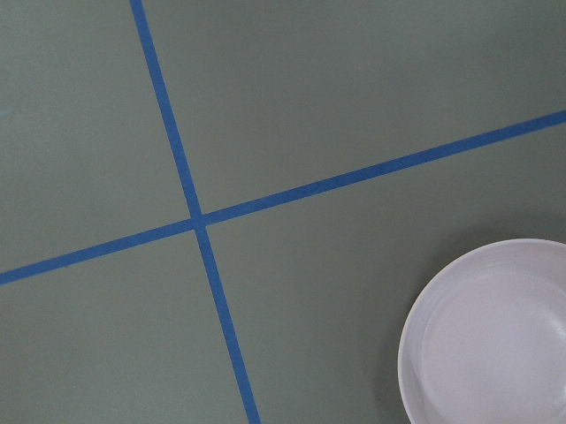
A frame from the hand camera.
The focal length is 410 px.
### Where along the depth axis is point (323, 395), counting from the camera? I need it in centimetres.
35.2

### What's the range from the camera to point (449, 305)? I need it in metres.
0.339

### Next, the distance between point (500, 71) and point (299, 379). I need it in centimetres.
31.2

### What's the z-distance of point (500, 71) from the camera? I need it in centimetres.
34.5

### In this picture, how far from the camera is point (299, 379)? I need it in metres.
0.353

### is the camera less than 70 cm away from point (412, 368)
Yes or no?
yes

